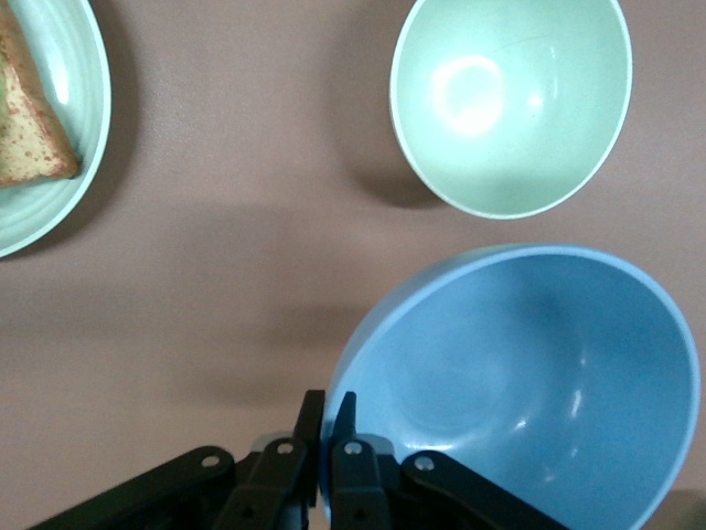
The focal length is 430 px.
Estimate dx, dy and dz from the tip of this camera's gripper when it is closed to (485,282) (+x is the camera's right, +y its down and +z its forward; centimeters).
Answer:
(6.3, -5.7, 1.0)

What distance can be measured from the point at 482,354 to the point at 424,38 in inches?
6.93

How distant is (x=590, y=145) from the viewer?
0.25 meters

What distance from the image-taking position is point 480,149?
0.28 m

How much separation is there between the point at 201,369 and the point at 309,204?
133 mm

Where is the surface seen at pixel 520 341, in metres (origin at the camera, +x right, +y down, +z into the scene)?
(0.074, 0.032, 0.192)

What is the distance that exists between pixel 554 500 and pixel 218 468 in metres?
0.15

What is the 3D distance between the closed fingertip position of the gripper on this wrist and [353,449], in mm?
49

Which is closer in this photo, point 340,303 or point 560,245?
point 560,245

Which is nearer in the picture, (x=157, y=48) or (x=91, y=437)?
(x=157, y=48)

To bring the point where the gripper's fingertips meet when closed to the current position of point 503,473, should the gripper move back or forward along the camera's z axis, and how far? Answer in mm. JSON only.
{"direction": "forward", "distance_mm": 33}

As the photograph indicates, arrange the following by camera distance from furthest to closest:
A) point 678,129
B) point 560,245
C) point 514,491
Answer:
point 678,129 > point 514,491 > point 560,245

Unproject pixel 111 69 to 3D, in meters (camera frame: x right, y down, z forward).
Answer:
(-0.137, -0.112, 0.237)

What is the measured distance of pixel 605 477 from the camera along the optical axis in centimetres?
17.5

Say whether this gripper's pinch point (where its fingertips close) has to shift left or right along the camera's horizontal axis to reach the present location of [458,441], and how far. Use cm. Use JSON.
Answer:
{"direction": "right", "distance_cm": 5.9}

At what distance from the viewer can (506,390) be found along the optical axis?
0.20m

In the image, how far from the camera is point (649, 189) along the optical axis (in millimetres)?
315

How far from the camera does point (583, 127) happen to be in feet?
0.83

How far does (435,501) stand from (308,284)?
197mm

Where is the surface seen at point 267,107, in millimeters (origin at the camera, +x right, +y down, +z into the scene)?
(-53, -97, 256)

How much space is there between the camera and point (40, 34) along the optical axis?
22.1 cm

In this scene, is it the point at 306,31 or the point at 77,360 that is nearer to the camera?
the point at 306,31

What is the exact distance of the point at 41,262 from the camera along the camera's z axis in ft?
0.84

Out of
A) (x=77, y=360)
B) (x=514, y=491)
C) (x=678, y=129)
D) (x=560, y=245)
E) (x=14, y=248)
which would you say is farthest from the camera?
(x=678, y=129)

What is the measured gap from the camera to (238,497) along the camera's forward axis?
0.297 ft

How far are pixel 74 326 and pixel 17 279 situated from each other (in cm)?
4.2

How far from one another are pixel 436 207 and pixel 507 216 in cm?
6.1
